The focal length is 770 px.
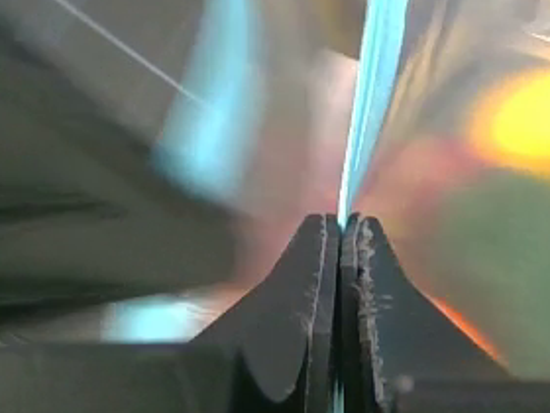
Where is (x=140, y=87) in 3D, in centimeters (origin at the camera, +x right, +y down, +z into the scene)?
(-8.2, -7.4, 48.4)

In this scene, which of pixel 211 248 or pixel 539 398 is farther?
pixel 211 248

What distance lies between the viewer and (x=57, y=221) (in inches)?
6.37

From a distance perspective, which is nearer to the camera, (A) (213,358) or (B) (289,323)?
(A) (213,358)

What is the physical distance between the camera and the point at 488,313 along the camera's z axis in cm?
39.2

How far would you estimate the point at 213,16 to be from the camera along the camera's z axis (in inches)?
18.57

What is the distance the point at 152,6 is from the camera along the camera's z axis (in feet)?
1.599

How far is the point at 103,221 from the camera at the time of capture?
0.165 m

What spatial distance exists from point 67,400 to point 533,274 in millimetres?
379

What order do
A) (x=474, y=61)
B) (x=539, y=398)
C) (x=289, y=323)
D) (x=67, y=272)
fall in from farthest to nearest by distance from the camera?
(x=474, y=61) > (x=67, y=272) > (x=289, y=323) > (x=539, y=398)

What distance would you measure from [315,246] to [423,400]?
8.5 cm

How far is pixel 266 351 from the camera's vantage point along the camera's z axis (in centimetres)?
8.2

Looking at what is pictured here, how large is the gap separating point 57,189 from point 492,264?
0.927 ft

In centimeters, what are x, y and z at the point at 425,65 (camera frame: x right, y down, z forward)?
(8.3, -7.8, 41.5)

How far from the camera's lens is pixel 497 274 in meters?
0.392

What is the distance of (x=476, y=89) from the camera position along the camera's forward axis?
1.329 ft

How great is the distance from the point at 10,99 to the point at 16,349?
0.400 ft
